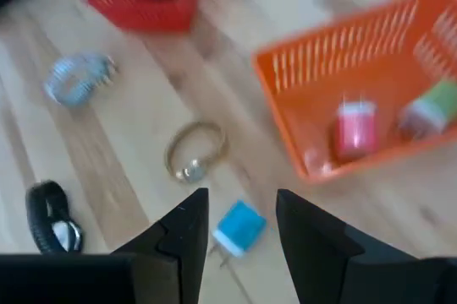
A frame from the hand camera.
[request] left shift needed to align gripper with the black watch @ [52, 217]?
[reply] Yes
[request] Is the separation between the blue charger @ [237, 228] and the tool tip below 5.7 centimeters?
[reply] No
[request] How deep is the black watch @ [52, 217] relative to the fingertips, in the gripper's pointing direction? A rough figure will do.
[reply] 5 inches.
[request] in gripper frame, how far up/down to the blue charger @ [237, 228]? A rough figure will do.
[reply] Down 3 inches.
